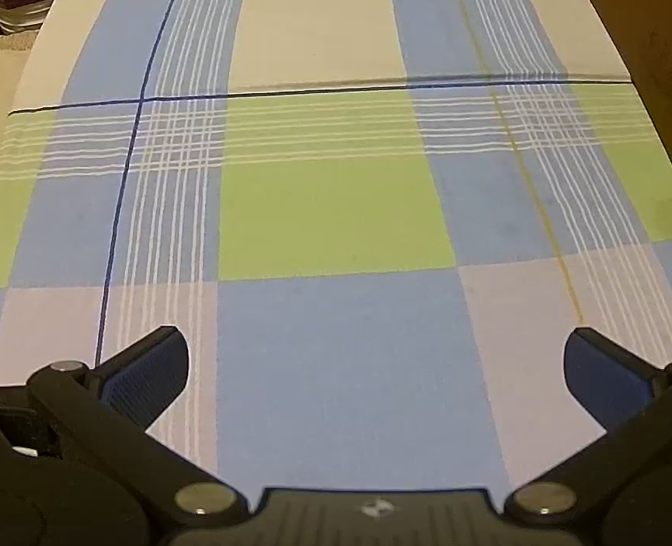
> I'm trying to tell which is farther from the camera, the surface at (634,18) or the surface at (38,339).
the surface at (634,18)
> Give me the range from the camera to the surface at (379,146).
41.4 centimeters
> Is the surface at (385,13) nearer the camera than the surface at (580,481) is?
no
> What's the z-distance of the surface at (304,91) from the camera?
44.9 centimeters
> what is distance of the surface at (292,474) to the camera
29.3 centimeters
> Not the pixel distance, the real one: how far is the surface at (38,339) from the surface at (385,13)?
40.7 centimeters
